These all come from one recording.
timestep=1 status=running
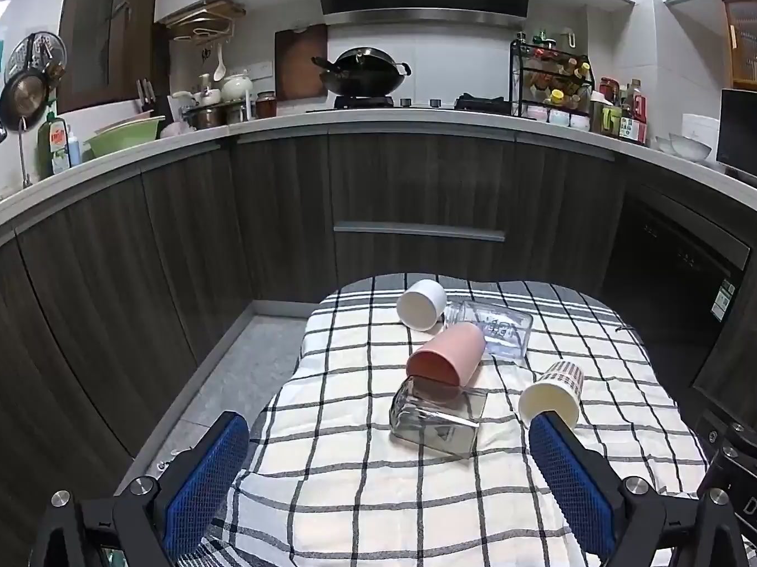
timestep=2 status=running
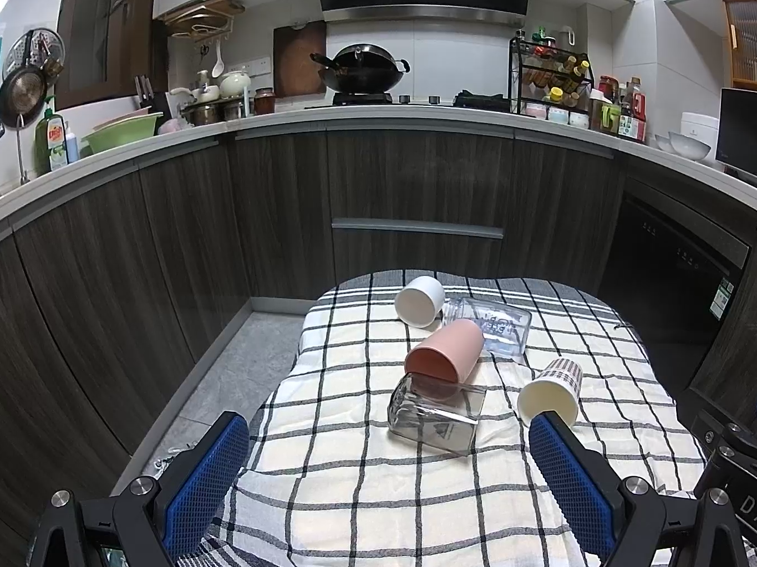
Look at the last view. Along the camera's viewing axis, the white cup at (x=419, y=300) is 515 millimetres out.
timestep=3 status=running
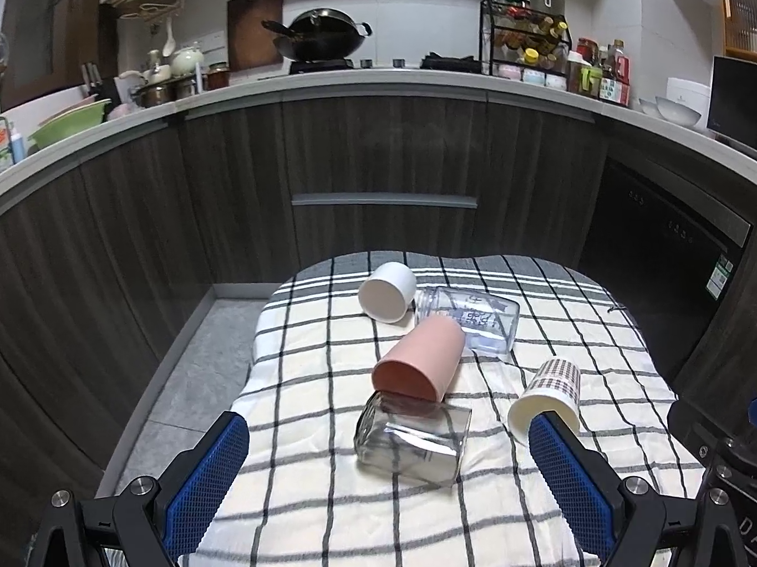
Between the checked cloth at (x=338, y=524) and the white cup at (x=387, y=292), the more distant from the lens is the white cup.
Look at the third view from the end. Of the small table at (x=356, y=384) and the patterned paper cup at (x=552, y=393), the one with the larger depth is the small table.
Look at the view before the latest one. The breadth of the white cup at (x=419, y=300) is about 67 millimetres.
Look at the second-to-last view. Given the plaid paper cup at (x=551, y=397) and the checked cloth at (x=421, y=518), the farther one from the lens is the plaid paper cup.
